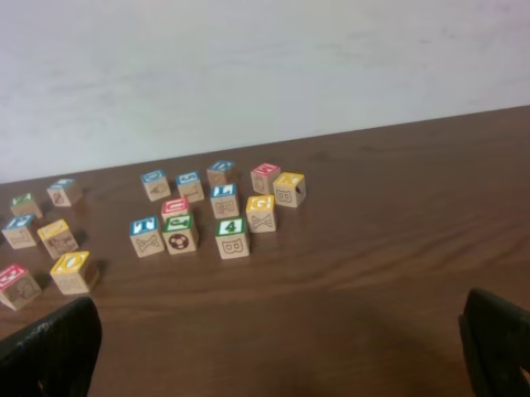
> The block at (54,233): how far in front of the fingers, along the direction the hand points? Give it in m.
About 0.278 metres.
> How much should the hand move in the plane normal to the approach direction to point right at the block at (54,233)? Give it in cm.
25.2 centimetres to the left, 13.5 centimetres down.
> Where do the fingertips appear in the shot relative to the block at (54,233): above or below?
Below.
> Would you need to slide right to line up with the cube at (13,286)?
No.
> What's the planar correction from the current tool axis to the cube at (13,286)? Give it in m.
0.251 metres to the left, 0.149 metres down.
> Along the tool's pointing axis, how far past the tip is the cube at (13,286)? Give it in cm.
About 20.1 centimetres.
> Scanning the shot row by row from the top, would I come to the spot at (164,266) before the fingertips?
Yes.
